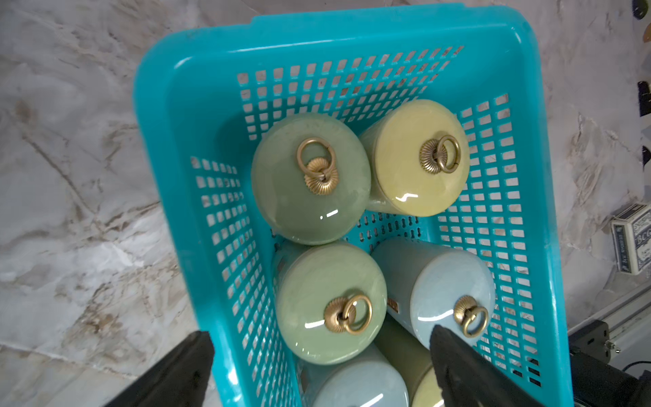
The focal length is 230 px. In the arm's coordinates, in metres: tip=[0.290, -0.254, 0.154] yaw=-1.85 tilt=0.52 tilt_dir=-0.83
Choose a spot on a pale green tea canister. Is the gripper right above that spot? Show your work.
Pale green tea canister: pixel (329, 280)
Where the gripper would land: (299, 293)
Offset right in the image ≈ 0.019 m
Offset up in the image ≈ 0.006 m
Image right, in the arm's axes = (cos(yaw), sin(yaw)) = (cos(-1.85), sin(-1.85)) = (-0.276, -0.961)
Image up, in the arm's axes = (-sin(yaw), cos(yaw)) = (0.961, -0.276)
Move = offset right × image right + offset up × image up = 0.019 × (-0.276, -0.961) + 0.006 × (0.961, -0.276) = (0.001, -0.020) m
New position = tip + move = (0.290, -0.254) + (0.001, -0.020) = (0.291, -0.274) m
Distance to move = √(0.001² + (-0.020)²) = 0.02002 m
Lined up (within 0.02 m)? 0.02002 ≥ 0.02, so no
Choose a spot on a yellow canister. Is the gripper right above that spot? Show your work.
Yellow canister: pixel (414, 144)
Where the gripper would land: (299, 293)
Offset right in the image ≈ 0.081 m
Offset up in the image ≈ 0.091 m
Image right, in the arm's axes = (cos(yaw), sin(yaw)) = (cos(-1.85), sin(-1.85)) = (-0.276, -0.961)
Image up, in the arm's axes = (-sin(yaw), cos(yaw)) = (0.961, -0.276)
Move = offset right × image right + offset up × image up = 0.081 × (-0.276, -0.961) + 0.091 × (0.961, -0.276) = (0.065, -0.103) m
New position = tip + move = (0.290, -0.254) + (0.065, -0.103) = (0.355, -0.357) m
Distance to move = √(0.065² + (-0.103)²) = 0.122 m
Lined up (within 0.02 m)? 0.122 ≥ 0.02, so no
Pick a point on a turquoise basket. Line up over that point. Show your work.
Turquoise basket: pixel (222, 81)
Where the gripper would land: (299, 293)
Offset right in the image ≈ -0.042 m
Offset up in the image ≈ 0.117 m
Image right, in the arm's axes = (cos(yaw), sin(yaw)) = (cos(-1.85), sin(-1.85)) = (-0.276, -0.961)
Image up, in the arm's axes = (-sin(yaw), cos(yaw)) = (0.961, -0.276)
Move = offset right × image right + offset up × image up = -0.042 × (-0.276, -0.961) + 0.117 × (0.961, -0.276) = (0.124, 0.008) m
New position = tip + move = (0.290, -0.254) + (0.124, 0.008) = (0.414, -0.246) m
Distance to move = √(0.124² + 0.008²) = 0.124 m
Lined up already (within 0.02 m)? 0.124 ≥ 0.02, so no
